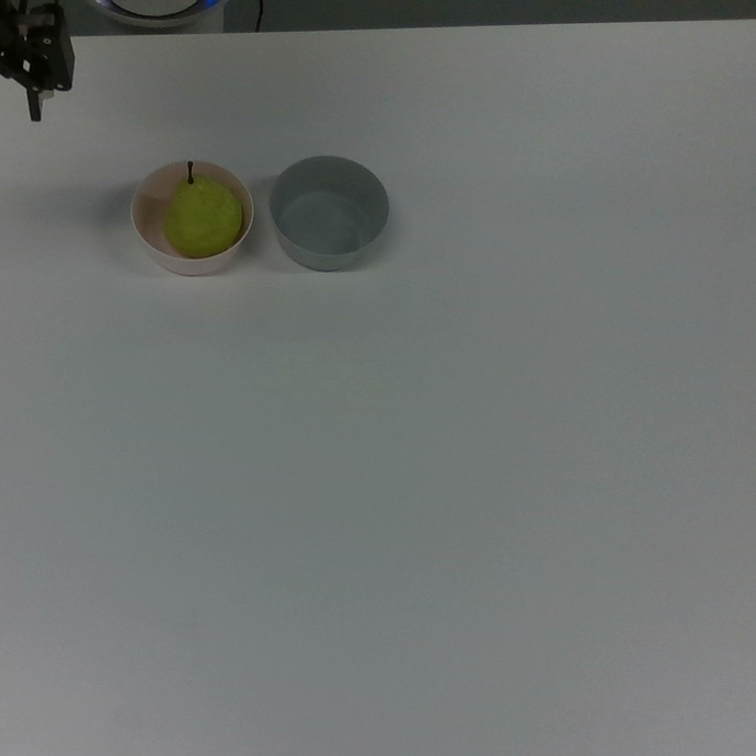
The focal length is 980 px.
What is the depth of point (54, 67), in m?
0.676
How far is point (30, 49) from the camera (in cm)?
69.2
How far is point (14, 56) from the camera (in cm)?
68.2
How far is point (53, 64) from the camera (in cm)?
67.3
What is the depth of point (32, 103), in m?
0.720
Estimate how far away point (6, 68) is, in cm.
67.2
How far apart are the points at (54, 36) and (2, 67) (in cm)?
4.7
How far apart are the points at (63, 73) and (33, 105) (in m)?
0.049
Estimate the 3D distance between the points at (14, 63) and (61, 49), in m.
0.035
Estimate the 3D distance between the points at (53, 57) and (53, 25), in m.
0.023
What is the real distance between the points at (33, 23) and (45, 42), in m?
0.015
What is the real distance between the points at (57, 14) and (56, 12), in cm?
0.2
